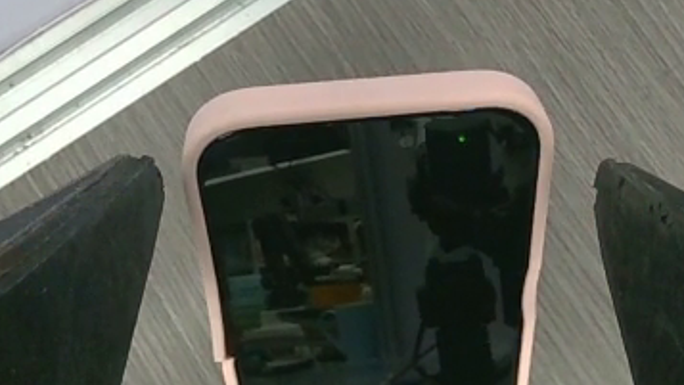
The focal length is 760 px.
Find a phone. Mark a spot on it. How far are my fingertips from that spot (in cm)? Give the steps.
Where the fingertips would meet: pixel (375, 182), depth ≈ 14.9 cm
Phone: pixel (372, 317), depth ≈ 17.0 cm
Ahead = object depth - fingertip depth = 17.0 - 14.9 = 2.1 cm
Right of the fingertips ≈ -0.1 cm
Down from the fingertips ≈ 3.3 cm
Straight-line distance = sqrt(ahead^2 + right^2 + down^2) = sqrt(2.1^2 + (-0.1)^2 + 3.3^2) = 3.9 cm
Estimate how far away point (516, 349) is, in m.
0.181
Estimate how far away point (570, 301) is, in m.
0.301
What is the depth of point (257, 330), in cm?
16.8
